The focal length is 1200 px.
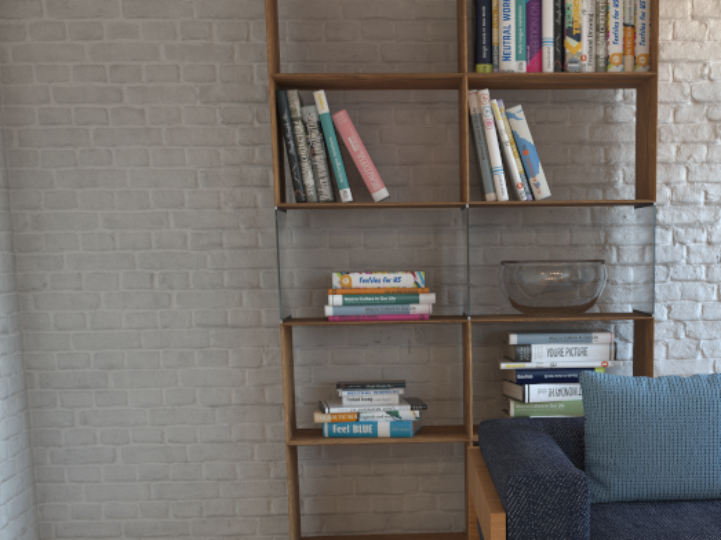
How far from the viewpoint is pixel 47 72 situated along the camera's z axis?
4.70 metres

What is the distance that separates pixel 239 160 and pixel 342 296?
72 cm

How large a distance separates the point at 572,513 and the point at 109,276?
7.92 ft

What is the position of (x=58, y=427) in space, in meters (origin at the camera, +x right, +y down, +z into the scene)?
(-1.15, 0.61, 4.72)

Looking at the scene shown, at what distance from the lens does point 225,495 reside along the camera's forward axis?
15.4 ft

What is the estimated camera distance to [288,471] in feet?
14.1

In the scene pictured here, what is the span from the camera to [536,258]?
183 inches

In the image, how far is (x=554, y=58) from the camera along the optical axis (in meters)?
4.31

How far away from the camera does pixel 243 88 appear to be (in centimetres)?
468

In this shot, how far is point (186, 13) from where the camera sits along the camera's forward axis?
468 centimetres

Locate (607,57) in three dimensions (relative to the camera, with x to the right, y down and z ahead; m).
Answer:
(0.86, -0.73, 4.30)

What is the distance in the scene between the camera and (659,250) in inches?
182

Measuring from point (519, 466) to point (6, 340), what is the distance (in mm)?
2298

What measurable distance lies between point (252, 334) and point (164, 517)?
31.6 inches

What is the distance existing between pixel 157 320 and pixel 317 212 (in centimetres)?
73

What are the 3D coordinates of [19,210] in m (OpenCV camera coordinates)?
(-1.25, -0.20, 4.71)

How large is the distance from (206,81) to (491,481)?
208 cm

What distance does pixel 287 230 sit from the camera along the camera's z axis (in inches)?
182
